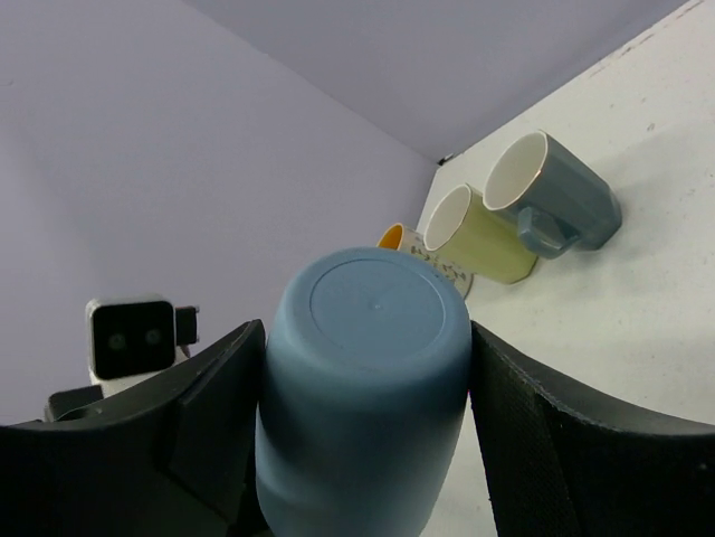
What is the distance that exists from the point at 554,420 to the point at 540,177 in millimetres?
318

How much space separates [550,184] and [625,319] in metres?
0.127

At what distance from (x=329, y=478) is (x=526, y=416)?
56mm

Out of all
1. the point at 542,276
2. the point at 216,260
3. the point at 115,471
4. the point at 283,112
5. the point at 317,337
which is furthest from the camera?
the point at 283,112

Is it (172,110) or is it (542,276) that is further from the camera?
(172,110)

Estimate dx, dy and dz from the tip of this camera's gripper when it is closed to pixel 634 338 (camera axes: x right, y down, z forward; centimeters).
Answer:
(21.3, 3.2, 19.5)

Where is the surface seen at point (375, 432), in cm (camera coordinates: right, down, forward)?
(0.2, 3.9, 11.0)

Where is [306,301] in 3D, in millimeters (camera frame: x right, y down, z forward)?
(-17, 7, 122)

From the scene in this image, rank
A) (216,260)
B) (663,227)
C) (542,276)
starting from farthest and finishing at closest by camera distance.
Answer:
(216,260) > (542,276) > (663,227)

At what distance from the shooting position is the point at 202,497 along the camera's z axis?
9.6 cm

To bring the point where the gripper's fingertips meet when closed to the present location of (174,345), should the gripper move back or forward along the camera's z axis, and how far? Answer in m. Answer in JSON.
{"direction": "forward", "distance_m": 0.094}

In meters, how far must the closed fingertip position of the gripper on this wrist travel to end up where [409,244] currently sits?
0.415

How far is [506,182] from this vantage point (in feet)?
1.348

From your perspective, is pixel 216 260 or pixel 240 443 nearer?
pixel 240 443

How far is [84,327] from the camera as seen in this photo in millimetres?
638

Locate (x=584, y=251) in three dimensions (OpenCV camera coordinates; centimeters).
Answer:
(21.6, -2.4, 43.1)

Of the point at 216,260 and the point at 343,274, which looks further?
the point at 216,260

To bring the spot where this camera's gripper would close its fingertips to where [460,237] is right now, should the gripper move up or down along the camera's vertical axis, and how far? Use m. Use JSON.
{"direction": "up", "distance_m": 0.056}

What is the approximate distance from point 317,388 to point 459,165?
0.746m

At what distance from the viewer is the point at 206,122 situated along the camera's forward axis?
0.755 meters

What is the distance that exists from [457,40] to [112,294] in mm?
632

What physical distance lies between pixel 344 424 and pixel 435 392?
24mm

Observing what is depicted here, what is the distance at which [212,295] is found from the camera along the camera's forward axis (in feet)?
2.356

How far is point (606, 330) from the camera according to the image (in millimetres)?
371

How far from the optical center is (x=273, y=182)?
2.589 feet

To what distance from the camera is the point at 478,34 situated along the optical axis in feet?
1.980

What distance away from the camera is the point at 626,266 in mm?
382
